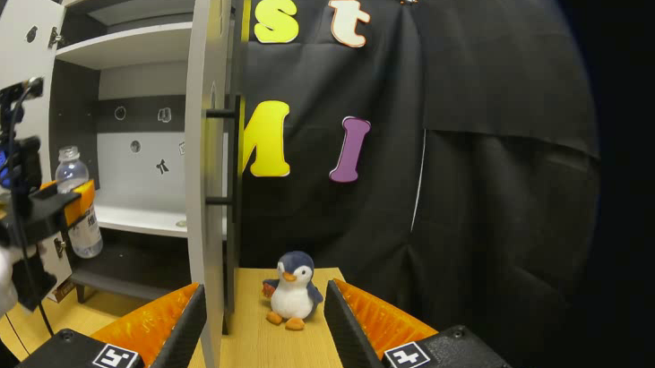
Find the distance between pixel column 340, row 56 and the camera. Report lengths in inches. Reply in plain English.
Answer: Around 39.9 in.
Need depth of pixel column 174, row 105 from the camera. Report lengths in inches. Reply in plain English.
Answer: Close to 26.4 in.
Need the closer of pixel column 52, row 143 and pixel column 456, row 164 to the camera. Reply in plain English.
Answer: It looks like pixel column 52, row 143 is nearer.
How far does pixel column 199, row 101 lie from the point of view of this shot in inches? Reply in plain English.
Answer: Approximately 8.3 in.
What distance is there between pixel column 456, row 164 and pixel column 199, row 101 in inches? Reply in plain English.
Answer: roughly 40.0 in
Please estimate how far pixel column 174, row 105 lies from pixel column 340, row 56. Report lengths in inches. Reply in plain English.
Answer: roughly 27.6 in
the depth at pixel column 327, row 244 in inches? Reply in plain English.
Answer: The depth is 48.4 in.
